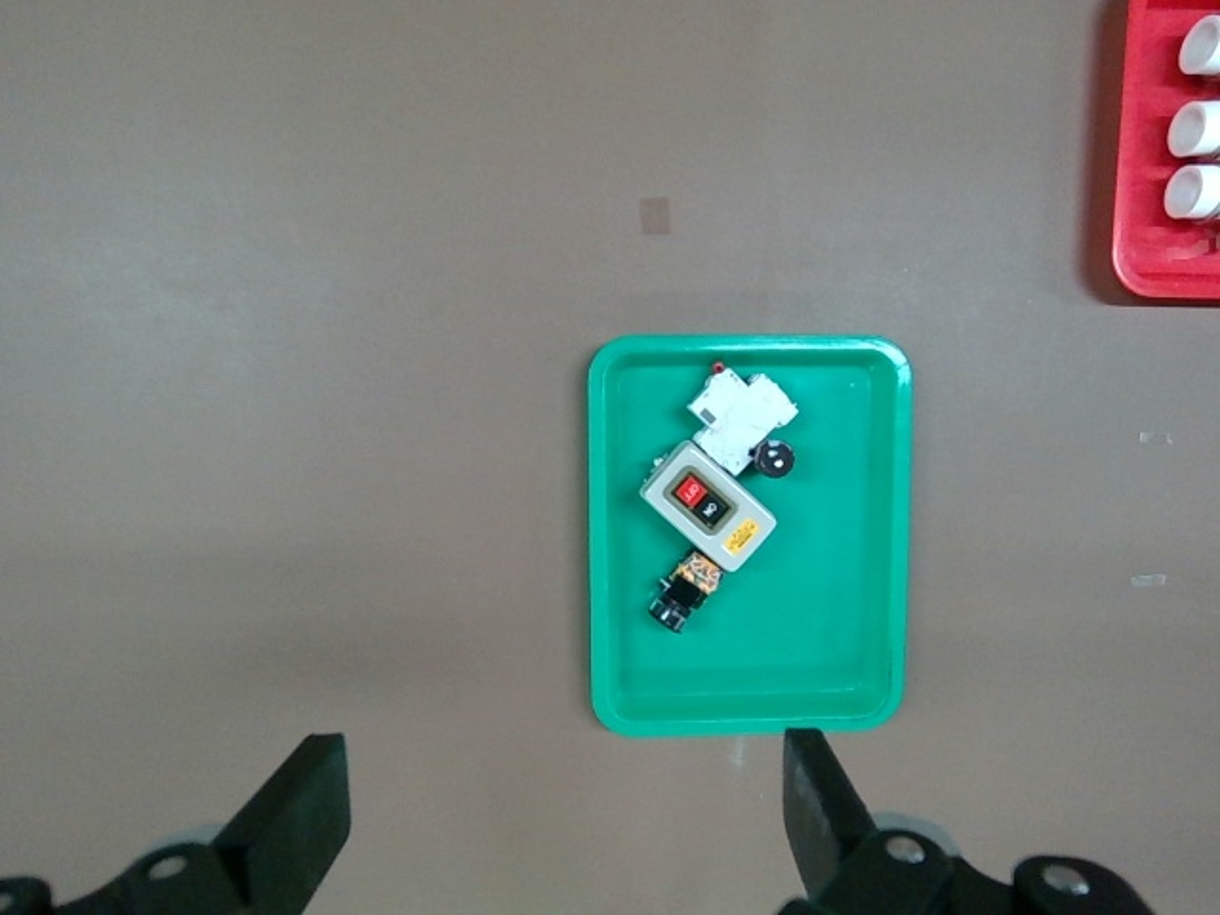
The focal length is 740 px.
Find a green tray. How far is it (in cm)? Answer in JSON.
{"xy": [797, 643], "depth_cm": 63.5}
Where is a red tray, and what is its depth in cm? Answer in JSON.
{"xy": [1167, 258], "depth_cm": 62.0}
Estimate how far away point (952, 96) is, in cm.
60.1
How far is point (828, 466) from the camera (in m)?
0.622
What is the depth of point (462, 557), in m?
0.618
